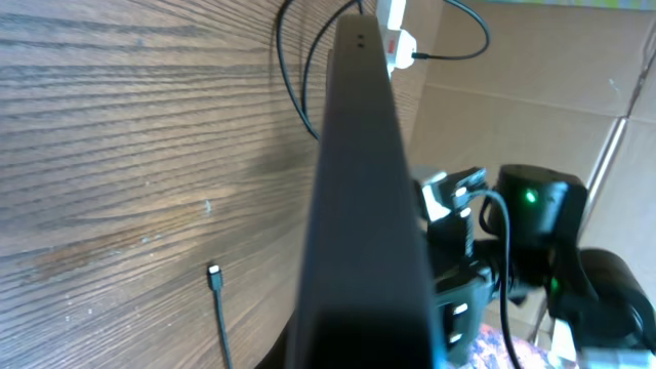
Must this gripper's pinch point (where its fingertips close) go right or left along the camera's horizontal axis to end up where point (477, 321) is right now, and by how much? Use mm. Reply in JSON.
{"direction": "right", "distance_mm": 103}

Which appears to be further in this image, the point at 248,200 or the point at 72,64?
the point at 248,200

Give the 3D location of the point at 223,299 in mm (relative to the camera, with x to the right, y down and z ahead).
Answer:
(-108, 118, 341)

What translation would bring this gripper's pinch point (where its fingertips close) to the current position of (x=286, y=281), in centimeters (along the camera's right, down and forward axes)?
(-5.8, 10.0, 36.8)

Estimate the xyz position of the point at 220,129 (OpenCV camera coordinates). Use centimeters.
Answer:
(-8.8, -4.5, 27.0)

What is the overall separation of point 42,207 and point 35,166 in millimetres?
22

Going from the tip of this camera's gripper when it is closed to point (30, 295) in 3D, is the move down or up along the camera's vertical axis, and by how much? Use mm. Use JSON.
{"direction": "down", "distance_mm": 26}

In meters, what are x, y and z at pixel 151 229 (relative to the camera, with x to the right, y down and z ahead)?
(-0.127, 0.031, 0.236)

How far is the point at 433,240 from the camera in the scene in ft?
0.924

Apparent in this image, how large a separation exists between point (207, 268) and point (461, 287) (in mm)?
216

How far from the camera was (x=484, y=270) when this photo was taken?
26.6 cm

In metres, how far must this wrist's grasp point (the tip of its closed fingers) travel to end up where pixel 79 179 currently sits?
0.168

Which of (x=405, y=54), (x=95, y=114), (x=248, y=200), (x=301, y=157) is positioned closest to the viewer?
(x=95, y=114)

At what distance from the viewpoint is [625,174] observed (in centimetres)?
74.2

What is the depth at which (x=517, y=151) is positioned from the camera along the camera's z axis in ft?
2.707

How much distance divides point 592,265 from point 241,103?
13.23 inches

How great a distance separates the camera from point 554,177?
28.8 cm

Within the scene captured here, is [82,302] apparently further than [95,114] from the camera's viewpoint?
Yes

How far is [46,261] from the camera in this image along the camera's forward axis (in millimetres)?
180

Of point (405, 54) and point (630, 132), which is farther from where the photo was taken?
point (630, 132)

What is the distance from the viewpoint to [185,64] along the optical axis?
0.224 m

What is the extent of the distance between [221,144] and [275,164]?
8.6 cm

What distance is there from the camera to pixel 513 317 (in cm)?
88.6

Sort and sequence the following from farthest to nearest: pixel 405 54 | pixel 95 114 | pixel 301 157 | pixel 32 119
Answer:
pixel 405 54
pixel 301 157
pixel 95 114
pixel 32 119

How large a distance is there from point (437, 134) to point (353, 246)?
0.914 m

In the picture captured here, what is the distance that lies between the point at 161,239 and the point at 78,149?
0.299 ft

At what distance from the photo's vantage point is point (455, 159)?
89.2 centimetres
